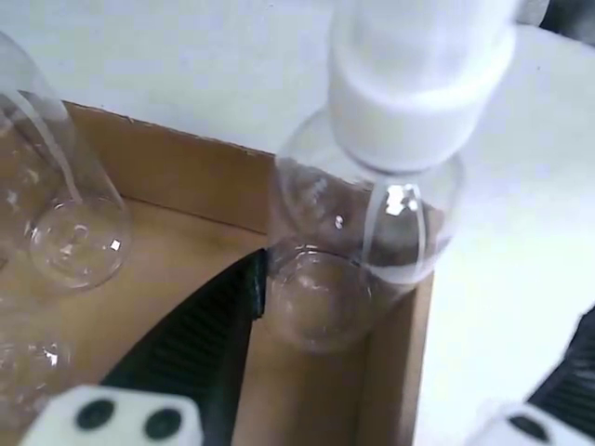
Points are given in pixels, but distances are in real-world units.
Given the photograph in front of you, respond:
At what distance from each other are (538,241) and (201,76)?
0.634 ft

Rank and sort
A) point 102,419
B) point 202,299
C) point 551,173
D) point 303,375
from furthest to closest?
point 551,173 > point 303,375 > point 202,299 > point 102,419

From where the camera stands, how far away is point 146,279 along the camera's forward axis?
0.170 m

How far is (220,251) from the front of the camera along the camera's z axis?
17.9 centimetres

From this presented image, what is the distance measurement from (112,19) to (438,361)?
0.259 metres

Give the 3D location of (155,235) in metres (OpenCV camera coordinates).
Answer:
(-0.064, 0.005, 0.180)

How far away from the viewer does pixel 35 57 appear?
23.3 cm

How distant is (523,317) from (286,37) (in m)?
0.200

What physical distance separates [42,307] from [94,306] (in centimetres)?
1.9

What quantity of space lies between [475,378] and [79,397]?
138 millimetres

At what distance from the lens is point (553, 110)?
24.1 cm

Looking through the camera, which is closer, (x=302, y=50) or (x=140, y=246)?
(x=140, y=246)

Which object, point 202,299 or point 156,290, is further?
point 156,290

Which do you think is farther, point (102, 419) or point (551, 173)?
point (551, 173)

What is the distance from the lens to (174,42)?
9.71 inches

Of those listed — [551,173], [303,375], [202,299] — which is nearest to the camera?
[202,299]

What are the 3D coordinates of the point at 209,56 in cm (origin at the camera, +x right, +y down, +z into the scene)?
(-5.5, -9.7, 24.3)

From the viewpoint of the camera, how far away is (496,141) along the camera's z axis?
0.739ft

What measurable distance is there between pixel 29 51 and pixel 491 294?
0.272 metres

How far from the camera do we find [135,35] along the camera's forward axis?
9.73 inches

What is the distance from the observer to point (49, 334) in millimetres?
156

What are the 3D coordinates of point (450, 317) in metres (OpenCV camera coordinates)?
(0.060, 0.039, 0.172)

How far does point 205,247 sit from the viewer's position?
17.9cm
